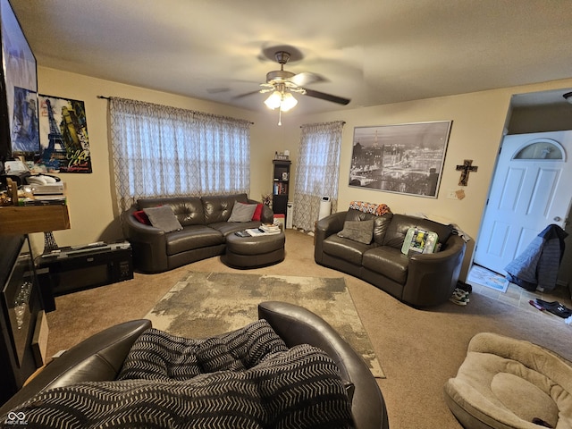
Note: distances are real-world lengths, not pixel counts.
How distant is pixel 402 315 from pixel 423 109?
9.02 feet

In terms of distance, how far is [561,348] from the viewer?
83.9 inches

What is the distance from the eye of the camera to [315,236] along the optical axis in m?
3.56

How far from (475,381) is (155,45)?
354cm

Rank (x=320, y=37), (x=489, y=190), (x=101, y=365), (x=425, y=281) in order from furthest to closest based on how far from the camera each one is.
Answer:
(x=489, y=190) → (x=425, y=281) → (x=320, y=37) → (x=101, y=365)

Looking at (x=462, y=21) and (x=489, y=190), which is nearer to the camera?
(x=462, y=21)

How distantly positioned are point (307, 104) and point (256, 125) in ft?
4.24

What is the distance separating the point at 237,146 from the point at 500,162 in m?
4.28

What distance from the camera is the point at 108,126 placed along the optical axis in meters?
3.29

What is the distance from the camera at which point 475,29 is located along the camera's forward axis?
63.1 inches

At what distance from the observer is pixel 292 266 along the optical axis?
3.42 metres

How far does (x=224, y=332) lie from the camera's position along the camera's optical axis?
206cm

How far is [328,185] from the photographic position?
457cm

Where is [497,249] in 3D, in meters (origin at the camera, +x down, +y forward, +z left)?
(0.54, 3.61, -3.21)

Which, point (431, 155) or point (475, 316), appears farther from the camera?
point (431, 155)

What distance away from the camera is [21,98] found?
1.47m

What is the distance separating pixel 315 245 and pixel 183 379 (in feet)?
8.83

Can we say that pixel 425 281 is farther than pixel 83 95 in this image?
No

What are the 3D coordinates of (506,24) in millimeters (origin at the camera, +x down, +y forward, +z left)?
(-1222, 1528, -1418)

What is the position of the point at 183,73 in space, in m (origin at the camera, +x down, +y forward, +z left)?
(-1.63, 2.75, 1.18)

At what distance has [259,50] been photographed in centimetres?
208

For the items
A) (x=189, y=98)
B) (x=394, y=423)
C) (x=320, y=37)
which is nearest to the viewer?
(x=394, y=423)

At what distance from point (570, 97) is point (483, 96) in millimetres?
771
